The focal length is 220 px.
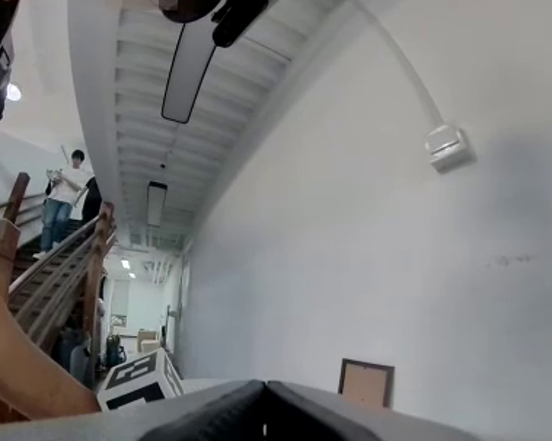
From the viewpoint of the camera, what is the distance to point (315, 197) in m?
0.927

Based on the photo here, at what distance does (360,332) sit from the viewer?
53.4 cm

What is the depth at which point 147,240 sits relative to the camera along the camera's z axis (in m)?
4.576

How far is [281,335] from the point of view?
850 mm

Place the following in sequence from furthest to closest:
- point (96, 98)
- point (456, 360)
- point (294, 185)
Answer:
point (96, 98)
point (294, 185)
point (456, 360)

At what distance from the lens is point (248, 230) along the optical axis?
1.499 metres

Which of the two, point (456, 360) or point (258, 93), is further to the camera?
point (258, 93)

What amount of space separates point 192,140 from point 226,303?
199.6 centimetres

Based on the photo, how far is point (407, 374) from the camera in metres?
0.375

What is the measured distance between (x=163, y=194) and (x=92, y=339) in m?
2.368

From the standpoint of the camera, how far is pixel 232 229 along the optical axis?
1.834m

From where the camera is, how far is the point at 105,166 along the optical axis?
2.542m

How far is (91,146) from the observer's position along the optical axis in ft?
7.034

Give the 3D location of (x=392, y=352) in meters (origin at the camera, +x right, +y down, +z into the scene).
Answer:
(0.291, 0.307, 0.429)

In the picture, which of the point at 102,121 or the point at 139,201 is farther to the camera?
the point at 139,201

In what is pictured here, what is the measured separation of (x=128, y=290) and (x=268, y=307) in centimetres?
420.6

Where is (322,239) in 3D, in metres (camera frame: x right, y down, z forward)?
(0.175, 0.068, 0.811)

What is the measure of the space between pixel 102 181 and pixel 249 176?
8.689ft

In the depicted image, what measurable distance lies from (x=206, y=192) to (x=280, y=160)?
2.588m

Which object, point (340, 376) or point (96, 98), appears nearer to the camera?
point (340, 376)

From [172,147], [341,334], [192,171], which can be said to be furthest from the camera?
[192,171]

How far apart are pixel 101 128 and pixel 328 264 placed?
265.3 cm

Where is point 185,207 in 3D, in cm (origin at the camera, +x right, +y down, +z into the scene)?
(-174.5, -29.7, 410.0)
